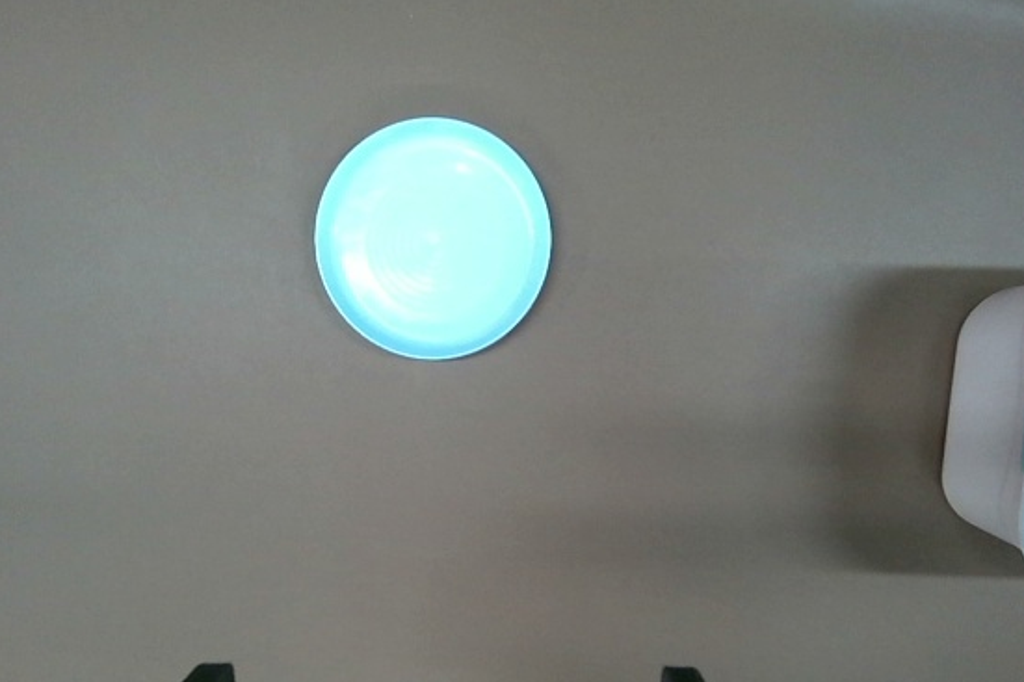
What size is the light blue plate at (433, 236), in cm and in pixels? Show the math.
True size ≈ 18.5 cm
Edges: (433, 118), (433, 359)
Apparent size = 359 - 118 = 241 px
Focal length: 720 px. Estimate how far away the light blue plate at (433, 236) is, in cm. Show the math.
Depth = focal length × true size / apparent size = 720 × 18.5 / 241 = 55.3 cm
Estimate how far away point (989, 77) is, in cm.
55.9
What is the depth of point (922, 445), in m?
0.600
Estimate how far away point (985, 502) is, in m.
0.534
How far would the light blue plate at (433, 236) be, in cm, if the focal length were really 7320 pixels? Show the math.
Depth = focal length × true size / apparent size = 7320 × 18.5 / 241 = 561.9 cm
